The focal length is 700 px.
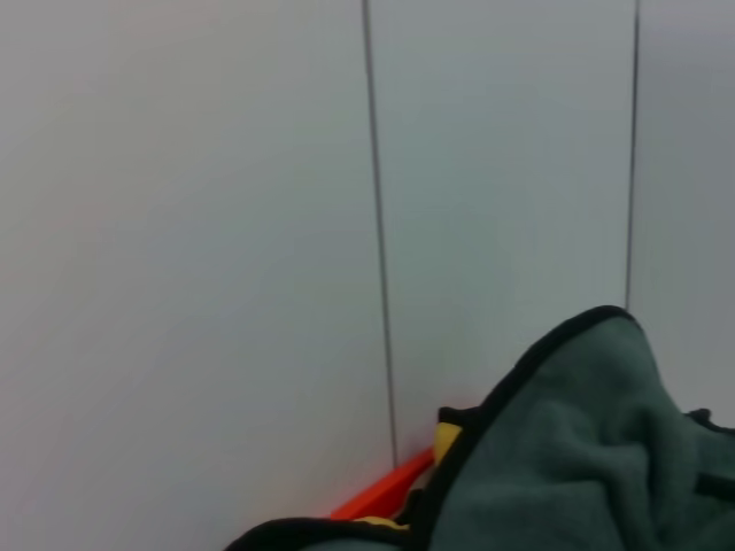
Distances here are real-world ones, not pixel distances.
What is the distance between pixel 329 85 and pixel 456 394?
22.9cm

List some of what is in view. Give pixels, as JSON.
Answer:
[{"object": "towel", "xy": [573, 458]}]

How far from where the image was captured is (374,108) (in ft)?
1.186

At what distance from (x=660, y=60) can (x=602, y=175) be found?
105 millimetres

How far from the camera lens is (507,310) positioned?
0.511m

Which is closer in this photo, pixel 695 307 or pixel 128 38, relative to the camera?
pixel 128 38

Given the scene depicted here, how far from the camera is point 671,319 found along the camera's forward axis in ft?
2.122

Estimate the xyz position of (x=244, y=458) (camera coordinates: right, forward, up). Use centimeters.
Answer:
(-5.4, 32.8, -8.4)

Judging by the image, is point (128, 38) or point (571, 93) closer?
point (128, 38)

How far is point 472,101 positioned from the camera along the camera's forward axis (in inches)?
17.01

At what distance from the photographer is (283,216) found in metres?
0.324

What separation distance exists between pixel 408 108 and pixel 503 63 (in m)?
0.108

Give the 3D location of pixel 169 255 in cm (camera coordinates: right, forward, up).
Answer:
(-7.6, 28.1, 1.0)

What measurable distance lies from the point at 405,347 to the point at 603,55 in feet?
1.038

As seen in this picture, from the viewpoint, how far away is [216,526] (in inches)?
12.60

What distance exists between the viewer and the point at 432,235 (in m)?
0.421

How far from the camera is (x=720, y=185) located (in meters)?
0.601

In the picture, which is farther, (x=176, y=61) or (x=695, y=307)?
(x=695, y=307)
